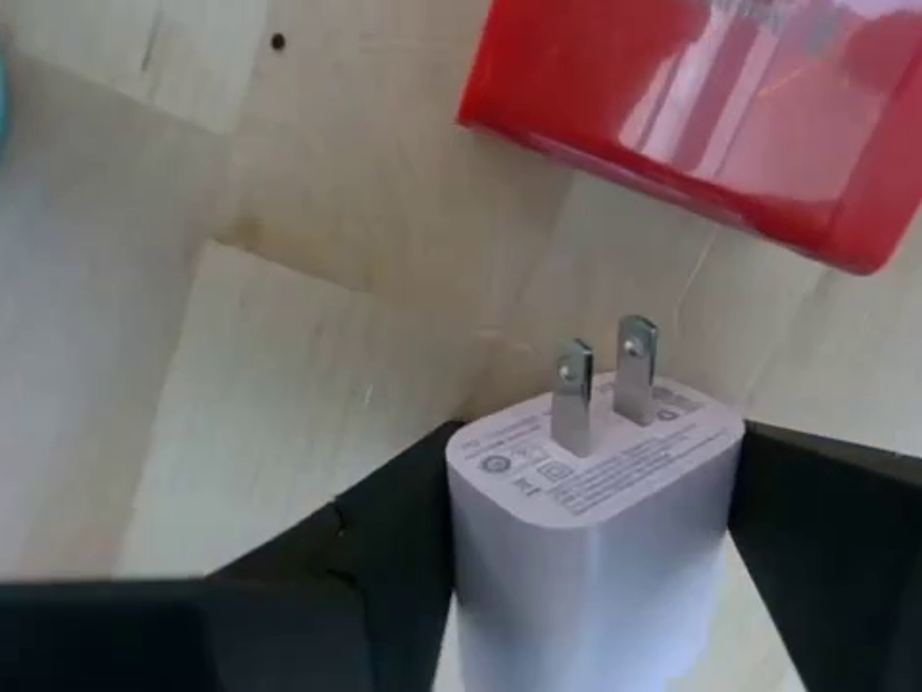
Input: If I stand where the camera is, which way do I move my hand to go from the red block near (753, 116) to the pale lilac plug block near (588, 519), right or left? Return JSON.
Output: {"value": "left"}
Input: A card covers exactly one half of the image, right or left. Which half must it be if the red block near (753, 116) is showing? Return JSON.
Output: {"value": "left"}
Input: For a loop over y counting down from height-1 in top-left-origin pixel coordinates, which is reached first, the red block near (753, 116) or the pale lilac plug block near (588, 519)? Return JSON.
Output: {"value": "the pale lilac plug block"}
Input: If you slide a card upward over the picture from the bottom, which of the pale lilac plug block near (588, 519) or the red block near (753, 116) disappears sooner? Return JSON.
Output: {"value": "the pale lilac plug block"}
